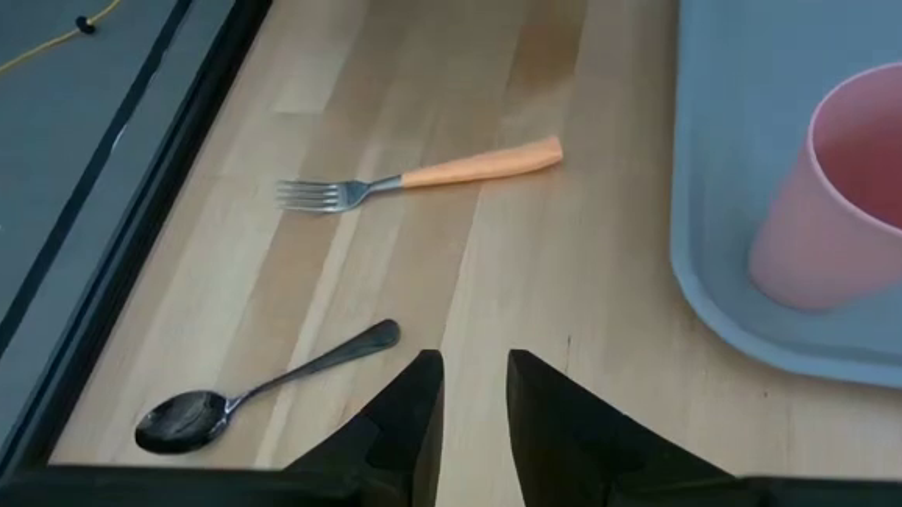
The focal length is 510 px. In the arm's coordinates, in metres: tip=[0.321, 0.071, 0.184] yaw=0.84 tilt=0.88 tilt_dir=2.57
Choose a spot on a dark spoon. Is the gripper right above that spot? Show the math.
Dark spoon: pixel (184, 421)
Spot straight below the gripper: (512, 493)
Offset right in the picture: about -0.195 m
Offset up in the picture: about 0.043 m
Picture right, in the arm's axes = (cos(yaw), sin(yaw)) = (cos(0.84), sin(0.84)) = (0.667, 0.745)
Picture up, in the arm's axes = (-sin(yaw), cos(yaw)) = (-0.745, 0.667)
Move = offset right * picture right + offset up * picture up = -0.195 * (0.667, 0.745) + 0.043 * (-0.745, 0.667) = (-0.162, -0.117) m
New position = tip + move = (0.321, 0.071) + (-0.162, -0.117) = (0.159, -0.046) m
Distance to move = sqrt((-0.162)^2 + (-0.117)^2) = 0.200 m
Lined up (within 0.02 m)? 0.200 >= 0.02, so no
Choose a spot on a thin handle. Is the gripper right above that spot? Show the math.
Thin handle: pixel (379, 337)
Spot straight below the gripper: (512, 493)
Offset right in the picture: about -0.076 m
Offset up in the picture: about 0.093 m
Picture right, in the arm's axes = (cos(yaw), sin(yaw)) = (cos(0.84), sin(0.84)) = (0.667, 0.745)
Picture up, in the arm's axes = (-sin(yaw), cos(yaw)) = (-0.745, 0.667)
Move = offset right * picture right + offset up * picture up = -0.076 * (0.667, 0.745) + 0.093 * (-0.745, 0.667) = (-0.120, 0.005) m
New position = tip + move = (0.321, 0.071) + (-0.120, 0.005) = (0.201, 0.076) m
Distance to move = sqrt((-0.120)^2 + 0.005^2) = 0.120 m
Lined up (within 0.02 m)? 0.120 >= 0.02, so no
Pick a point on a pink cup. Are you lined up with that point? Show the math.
Pink cup: pixel (837, 248)
Spot straight below the gripper: (512, 493)
Offset right in the picture: about 0.145 m
Offset up in the picture: about 0.079 m
Picture right, in the arm's axes = (cos(yaw), sin(yaw)) = (cos(0.84), sin(0.84)) = (0.667, 0.745)
Picture up, in the arm's axes = (-sin(yaw), cos(yaw)) = (-0.745, 0.667)
Move = offset right * picture right + offset up * picture up = 0.145 * (0.667, 0.745) + 0.079 * (-0.745, 0.667) = (0.038, 0.161) m
New position = tip + move = (0.321, 0.071) + (0.038, 0.161) = (0.359, 0.232) m
Distance to move = sqrt(0.038^2 + 0.161^2) = 0.165 m
Lined up (within 0.02 m)? 0.165 >= 0.02, so no
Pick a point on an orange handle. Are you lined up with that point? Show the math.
Orange handle: pixel (532, 156)
Spot straight below the gripper: (512, 493)
Offset right in the picture: about 0.033 m
Offset up in the picture: about 0.209 m
Picture right, in the arm's axes = (cos(yaw), sin(yaw)) = (cos(0.84), sin(0.84)) = (0.667, 0.745)
Picture up, in the arm's axes = (-sin(yaw), cos(yaw)) = (-0.745, 0.667)
Move = offset right * picture right + offset up * picture up = 0.033 * (0.667, 0.745) + 0.209 * (-0.745, 0.667) = (-0.134, 0.164) m
New position = tip + move = (0.321, 0.071) + (-0.134, 0.164) = (0.187, 0.235) m
Distance to move = sqrt((-0.134)^2 + 0.164^2) = 0.212 m
Lined up (within 0.02 m)? 0.212 >= 0.02, so no
